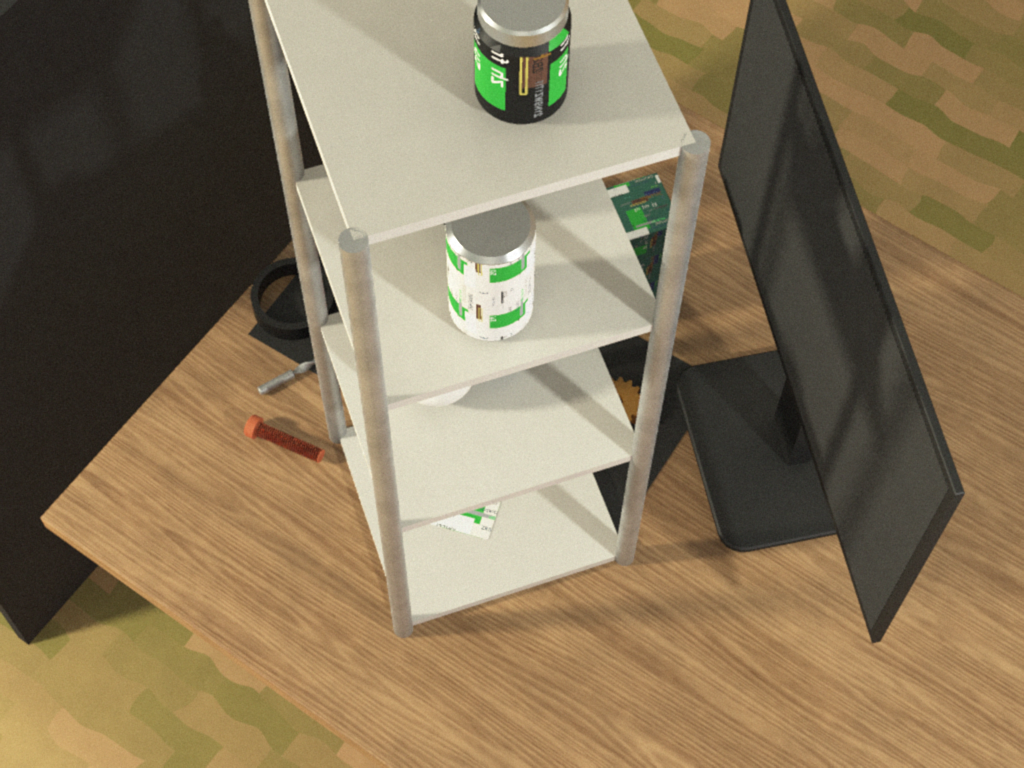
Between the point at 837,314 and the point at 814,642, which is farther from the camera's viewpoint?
the point at 814,642

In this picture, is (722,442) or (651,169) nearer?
(722,442)

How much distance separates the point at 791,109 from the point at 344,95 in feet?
1.741

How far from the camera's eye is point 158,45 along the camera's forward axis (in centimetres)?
204.3

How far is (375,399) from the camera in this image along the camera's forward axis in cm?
133.2

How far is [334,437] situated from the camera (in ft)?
6.179

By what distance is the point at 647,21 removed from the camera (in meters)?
3.161

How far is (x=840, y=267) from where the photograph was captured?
1.534 m

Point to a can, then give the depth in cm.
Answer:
(492, 271), 129.7 cm

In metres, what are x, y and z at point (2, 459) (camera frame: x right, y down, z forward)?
(-0.642, 0.095, 2.252)

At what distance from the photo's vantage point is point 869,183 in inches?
118.33

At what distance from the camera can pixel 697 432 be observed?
6.219ft

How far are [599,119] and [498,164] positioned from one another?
77 millimetres

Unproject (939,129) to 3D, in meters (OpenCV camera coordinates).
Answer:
(0.732, -0.436, 3.059)

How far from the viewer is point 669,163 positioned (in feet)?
6.786

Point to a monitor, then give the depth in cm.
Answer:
(821, 351), 163.8 cm

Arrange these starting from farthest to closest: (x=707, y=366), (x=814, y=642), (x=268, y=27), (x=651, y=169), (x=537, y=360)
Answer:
1. (x=651, y=169)
2. (x=707, y=366)
3. (x=814, y=642)
4. (x=537, y=360)
5. (x=268, y=27)

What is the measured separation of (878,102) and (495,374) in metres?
1.879

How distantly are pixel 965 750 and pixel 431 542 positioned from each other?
1.865 feet
